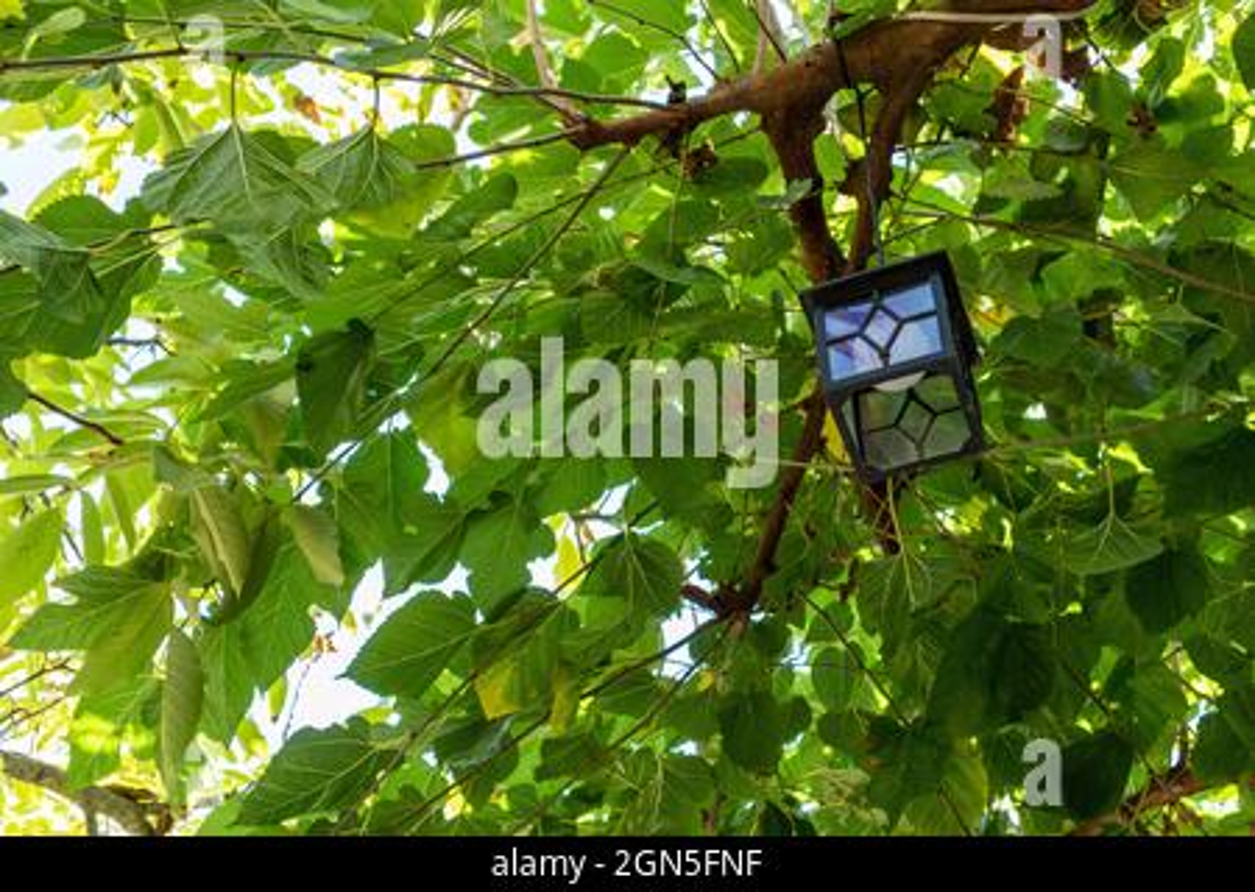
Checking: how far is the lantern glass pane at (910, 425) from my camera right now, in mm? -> 2536mm.
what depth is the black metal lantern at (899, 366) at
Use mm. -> 2441mm.
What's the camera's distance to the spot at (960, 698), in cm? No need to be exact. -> 277cm.
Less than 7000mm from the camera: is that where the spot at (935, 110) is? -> Yes.
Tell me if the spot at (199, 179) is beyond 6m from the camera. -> No.
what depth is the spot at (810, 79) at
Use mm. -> 2731mm.
